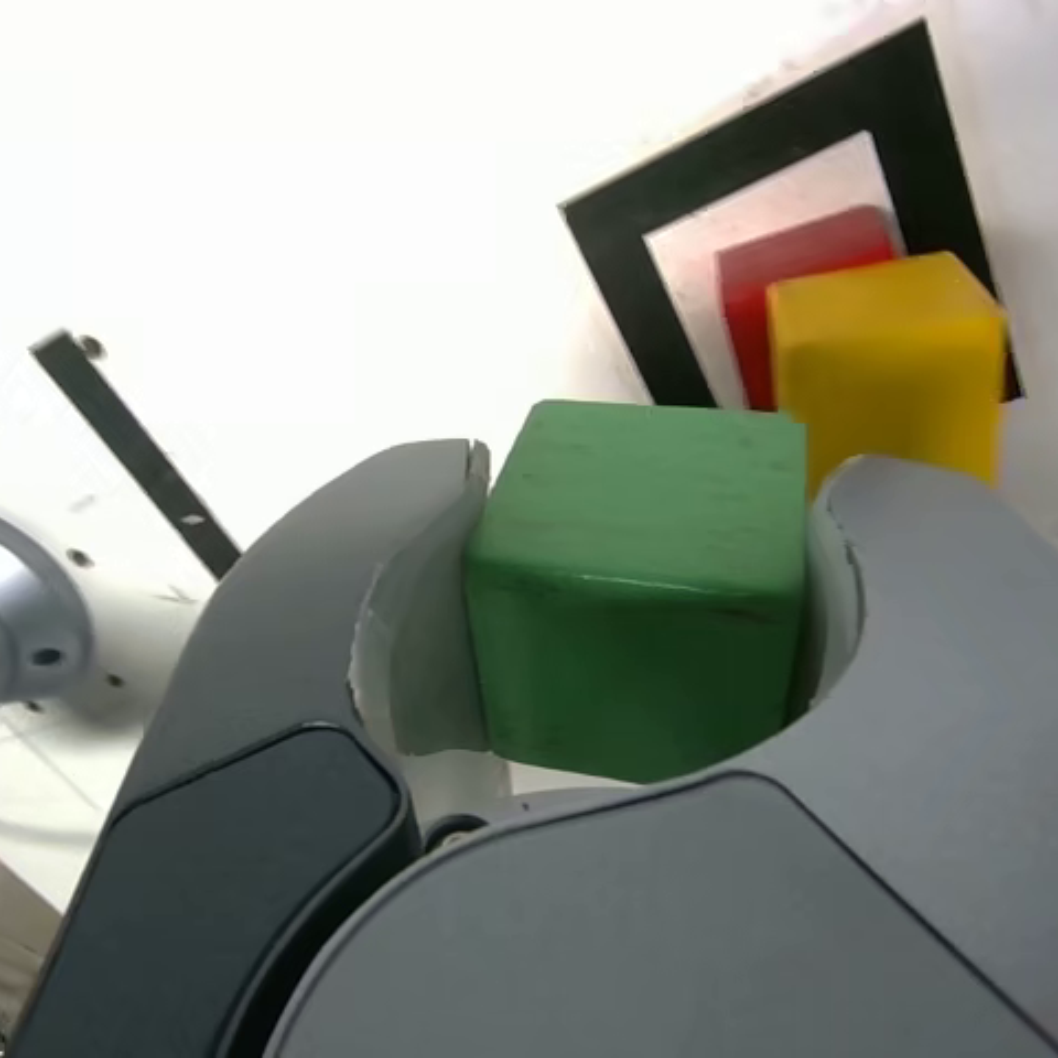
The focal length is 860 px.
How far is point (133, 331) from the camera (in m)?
0.292
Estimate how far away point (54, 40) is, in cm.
24.3
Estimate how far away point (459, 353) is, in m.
0.272
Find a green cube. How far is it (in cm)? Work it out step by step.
Position in the image: (640, 585)
Opposite edges: (467, 585), (806, 601)
Size in the image = sqrt((806 - 467)^2 + (601 - 585)^2) = 339 px
True size ≈ 3.8 cm
Distance = focal length * true size / size in the image = 860 * 3.8 / 339 = 9.6 cm
